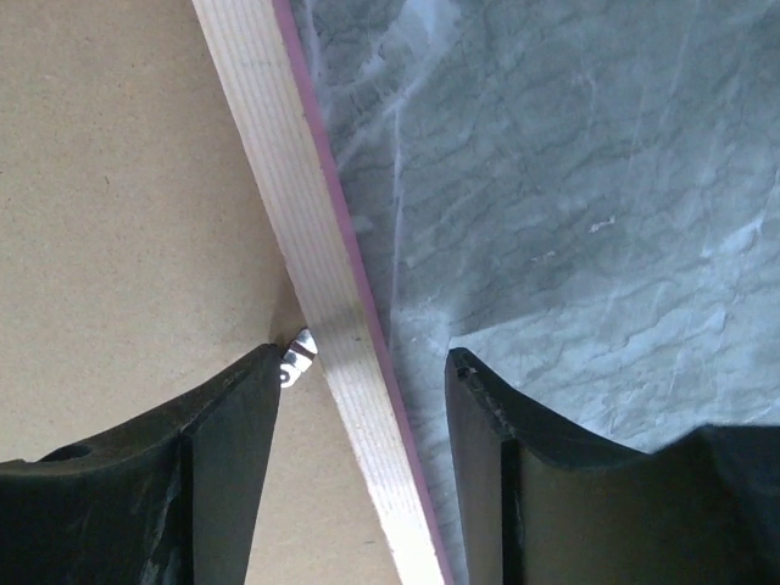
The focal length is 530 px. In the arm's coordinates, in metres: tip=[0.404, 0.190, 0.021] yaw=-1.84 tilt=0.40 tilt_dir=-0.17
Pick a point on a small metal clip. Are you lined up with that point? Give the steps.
Small metal clip: at (300, 354)
Going straight down, the gripper lands at: (363, 356)
Error right in the picture ≈ -0.020 m
Error up in the picture ≈ -0.003 m
Picture right, in the arm's axes = (cos(yaw), sin(yaw)) = (cos(-1.84), sin(-1.84)) = (-0.266, -0.964)
Picture up, in the arm's axes = (-sin(yaw), cos(yaw)) = (0.964, -0.266)
Move = error right × picture right + error up × picture up = -0.020 × (-0.266, -0.964) + (-0.003) × (0.964, -0.266) = (0.002, 0.020) m
Goal = tip + move = (0.404, 0.190) + (0.002, 0.020) = (0.406, 0.210) m
Length of the move = √(0.002² + 0.020²) = 0.02010 m
Lined up (within 0.02 m)? 0.02010 ≥ 0.02, so no
